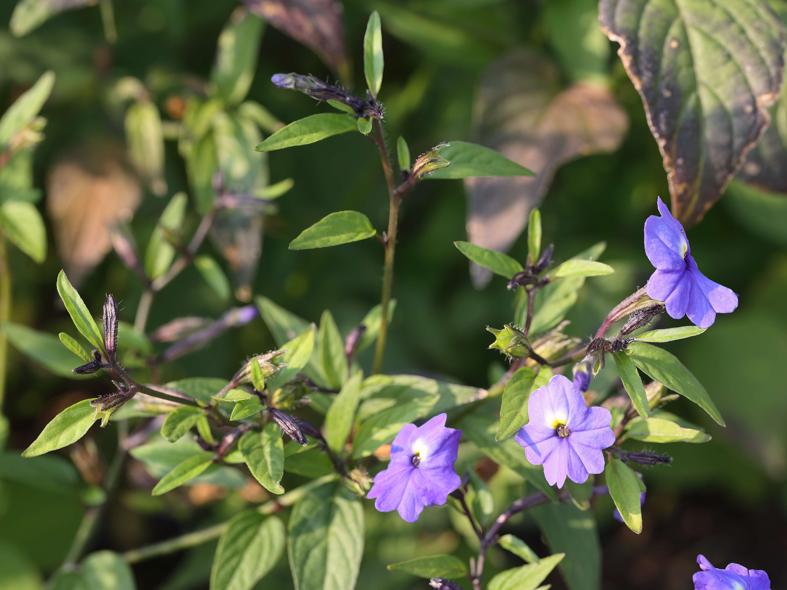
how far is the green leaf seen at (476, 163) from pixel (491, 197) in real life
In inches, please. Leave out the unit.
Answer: 3.2
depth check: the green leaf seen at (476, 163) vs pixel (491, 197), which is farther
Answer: pixel (491, 197)
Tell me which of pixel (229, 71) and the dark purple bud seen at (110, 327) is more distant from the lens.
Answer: pixel (229, 71)
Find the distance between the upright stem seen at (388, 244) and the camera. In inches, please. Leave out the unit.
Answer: 8.1
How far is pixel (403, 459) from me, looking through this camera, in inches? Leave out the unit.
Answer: 7.4
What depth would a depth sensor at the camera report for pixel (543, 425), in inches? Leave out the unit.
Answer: 7.1
